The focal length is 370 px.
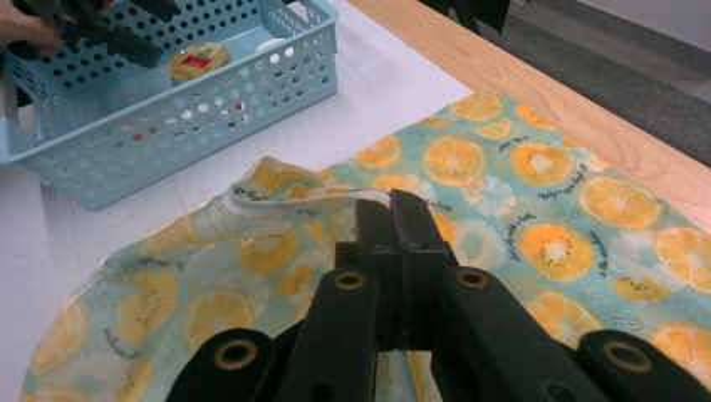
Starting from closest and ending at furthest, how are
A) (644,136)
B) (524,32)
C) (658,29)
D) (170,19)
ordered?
(644,136) → (170,19) → (658,29) → (524,32)

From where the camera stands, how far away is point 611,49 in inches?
52.77

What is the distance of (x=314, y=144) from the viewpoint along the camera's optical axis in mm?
350

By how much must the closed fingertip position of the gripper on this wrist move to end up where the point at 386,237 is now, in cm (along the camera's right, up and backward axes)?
(-0.1, -0.3, 2.2)

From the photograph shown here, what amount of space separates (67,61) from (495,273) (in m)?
0.488

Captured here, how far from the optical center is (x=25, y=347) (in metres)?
0.262

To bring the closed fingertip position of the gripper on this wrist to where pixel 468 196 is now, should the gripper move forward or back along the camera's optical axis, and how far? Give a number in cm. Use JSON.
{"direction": "forward", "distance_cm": 18.0}

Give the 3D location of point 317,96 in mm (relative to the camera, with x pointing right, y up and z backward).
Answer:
(-38, 108, -377)

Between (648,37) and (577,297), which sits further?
(648,37)

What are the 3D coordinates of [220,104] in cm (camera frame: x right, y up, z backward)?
(-11.8, 8.4, -32.1)

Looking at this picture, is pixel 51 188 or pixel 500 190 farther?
pixel 51 188

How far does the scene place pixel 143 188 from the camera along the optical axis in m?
0.340

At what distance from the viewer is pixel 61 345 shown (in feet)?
0.739

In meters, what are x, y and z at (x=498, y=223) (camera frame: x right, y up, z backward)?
(0.109, -0.018, -0.275)

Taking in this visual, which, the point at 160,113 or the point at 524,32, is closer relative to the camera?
the point at 160,113

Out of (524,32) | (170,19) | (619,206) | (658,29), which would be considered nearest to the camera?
(619,206)

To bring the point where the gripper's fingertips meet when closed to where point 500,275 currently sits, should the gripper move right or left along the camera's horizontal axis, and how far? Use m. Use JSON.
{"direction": "right", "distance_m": 0.092}

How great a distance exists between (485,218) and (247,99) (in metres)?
0.231

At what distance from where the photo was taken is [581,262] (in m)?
0.249

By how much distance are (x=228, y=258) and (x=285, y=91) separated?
0.169 metres

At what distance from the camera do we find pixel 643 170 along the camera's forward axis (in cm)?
31.6

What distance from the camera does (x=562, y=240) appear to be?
26.0cm

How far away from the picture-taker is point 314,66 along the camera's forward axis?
0.347 meters

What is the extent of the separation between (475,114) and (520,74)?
0.119m

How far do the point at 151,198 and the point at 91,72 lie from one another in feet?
0.688

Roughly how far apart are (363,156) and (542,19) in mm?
1580

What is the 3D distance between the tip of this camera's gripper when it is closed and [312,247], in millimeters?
174
